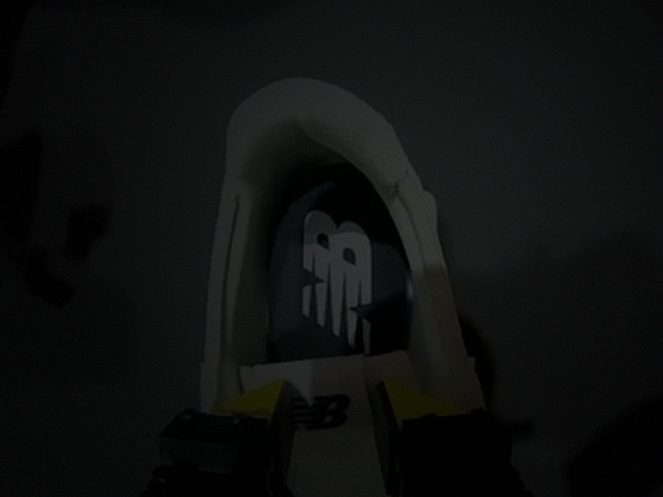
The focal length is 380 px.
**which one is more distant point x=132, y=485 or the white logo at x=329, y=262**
Point x=132, y=485 is the farther one.

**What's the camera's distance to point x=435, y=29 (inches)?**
I'd say 8.4 inches.

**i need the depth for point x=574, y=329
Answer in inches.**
The depth is 6.9 inches.

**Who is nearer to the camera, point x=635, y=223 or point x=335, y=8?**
Point x=635, y=223 is in front.

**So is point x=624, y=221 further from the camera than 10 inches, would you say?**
no

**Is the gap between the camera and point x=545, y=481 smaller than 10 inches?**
yes

